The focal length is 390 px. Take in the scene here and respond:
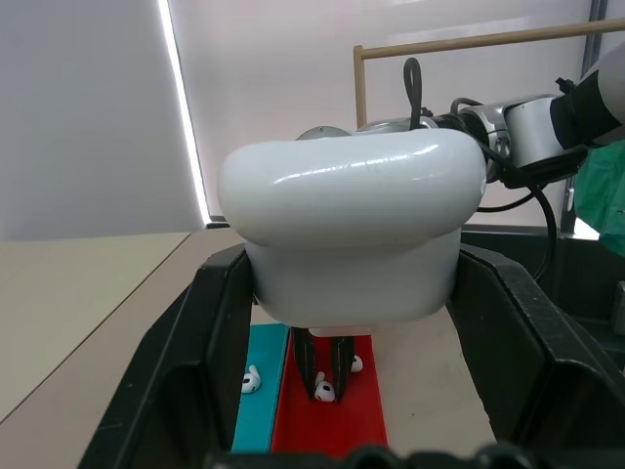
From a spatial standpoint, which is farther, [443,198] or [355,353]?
[355,353]

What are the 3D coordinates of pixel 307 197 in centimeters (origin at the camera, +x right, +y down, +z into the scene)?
(-0.1, -0.7, 7.5)

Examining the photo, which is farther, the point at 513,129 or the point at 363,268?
the point at 513,129

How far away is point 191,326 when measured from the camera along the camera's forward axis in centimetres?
6.7

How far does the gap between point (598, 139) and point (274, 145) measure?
309mm

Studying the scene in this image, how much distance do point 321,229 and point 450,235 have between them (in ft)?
0.099

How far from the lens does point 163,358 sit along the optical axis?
63mm

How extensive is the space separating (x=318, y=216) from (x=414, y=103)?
0.662ft

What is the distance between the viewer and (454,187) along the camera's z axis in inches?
2.86

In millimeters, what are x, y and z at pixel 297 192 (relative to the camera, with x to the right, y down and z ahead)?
(-3, -8, 75)

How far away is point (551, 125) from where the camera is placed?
301 millimetres

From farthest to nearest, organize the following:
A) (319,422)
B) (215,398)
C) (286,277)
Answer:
(319,422) → (286,277) → (215,398)

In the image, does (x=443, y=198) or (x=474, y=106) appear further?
(x=474, y=106)

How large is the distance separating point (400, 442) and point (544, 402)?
22.5cm

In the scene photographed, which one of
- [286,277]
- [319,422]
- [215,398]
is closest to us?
[215,398]

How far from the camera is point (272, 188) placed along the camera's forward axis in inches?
2.95

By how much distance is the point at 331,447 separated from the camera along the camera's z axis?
25.6 centimetres

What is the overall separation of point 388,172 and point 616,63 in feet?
0.934

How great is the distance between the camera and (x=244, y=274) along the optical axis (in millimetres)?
92

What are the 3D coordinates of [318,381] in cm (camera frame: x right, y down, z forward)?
(0.4, 11.6, 30.4)

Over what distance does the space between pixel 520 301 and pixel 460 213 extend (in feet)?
0.064

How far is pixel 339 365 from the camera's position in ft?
0.950

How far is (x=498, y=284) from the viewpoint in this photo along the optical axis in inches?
2.94
